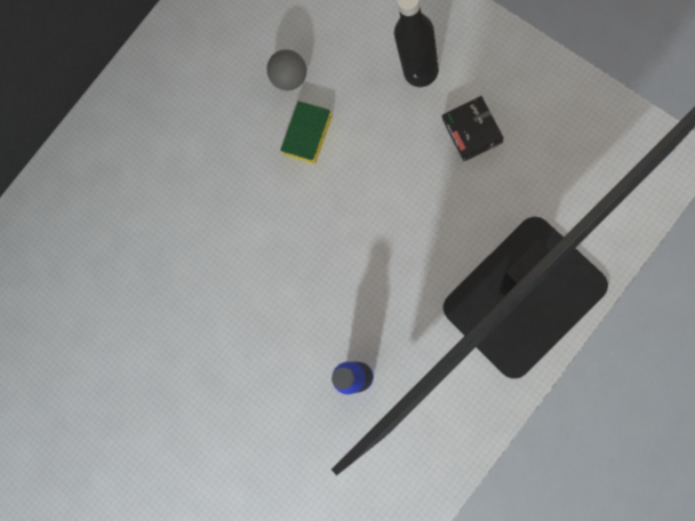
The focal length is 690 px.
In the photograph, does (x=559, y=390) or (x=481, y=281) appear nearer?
(x=481, y=281)

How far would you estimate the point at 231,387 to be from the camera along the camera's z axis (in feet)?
3.740

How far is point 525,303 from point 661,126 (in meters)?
0.359

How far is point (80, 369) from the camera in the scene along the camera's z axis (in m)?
1.192

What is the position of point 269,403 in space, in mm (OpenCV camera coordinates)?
(-125, 230, 1125)

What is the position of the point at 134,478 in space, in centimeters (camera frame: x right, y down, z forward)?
(-34.4, 35.2, 114.7)

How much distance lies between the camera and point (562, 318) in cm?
105.1

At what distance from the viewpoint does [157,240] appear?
1.202 metres

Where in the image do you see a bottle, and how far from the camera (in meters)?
(352, 377), 0.964 meters

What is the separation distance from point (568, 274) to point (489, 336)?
156 mm

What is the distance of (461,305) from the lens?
3.552ft

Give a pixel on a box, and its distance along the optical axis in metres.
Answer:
[472, 128], 1.102 metres

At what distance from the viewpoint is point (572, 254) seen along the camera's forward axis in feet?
3.488

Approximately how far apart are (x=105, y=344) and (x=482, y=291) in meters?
0.633

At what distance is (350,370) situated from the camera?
972 millimetres

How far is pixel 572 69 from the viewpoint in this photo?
1117 millimetres

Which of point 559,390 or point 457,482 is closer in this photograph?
point 457,482

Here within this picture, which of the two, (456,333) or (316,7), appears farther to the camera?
(316,7)

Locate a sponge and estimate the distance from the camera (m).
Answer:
[306, 131], 1.154 m

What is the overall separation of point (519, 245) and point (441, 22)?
1.331 feet
